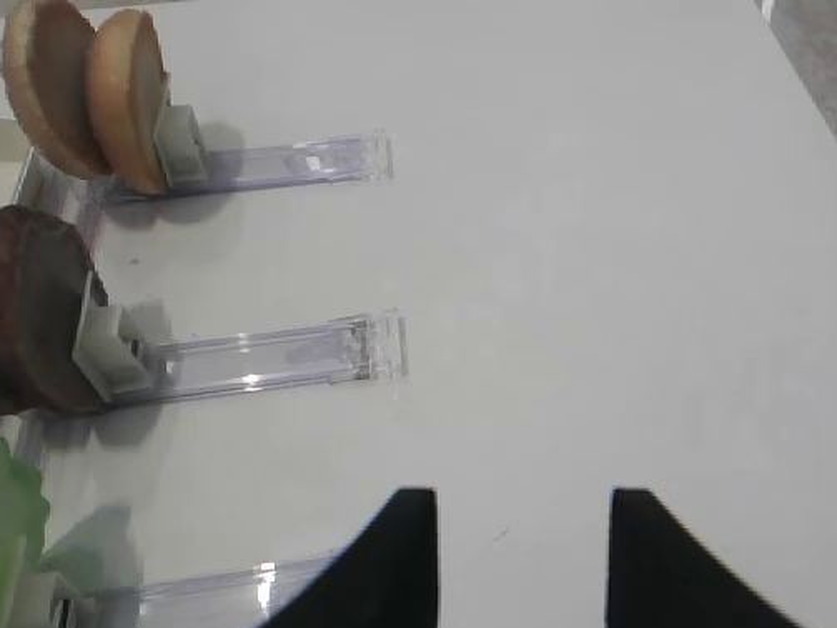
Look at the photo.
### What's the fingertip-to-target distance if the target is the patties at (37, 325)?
About 11.3 inches

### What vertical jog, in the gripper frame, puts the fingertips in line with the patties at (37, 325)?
Down 1.4 inches

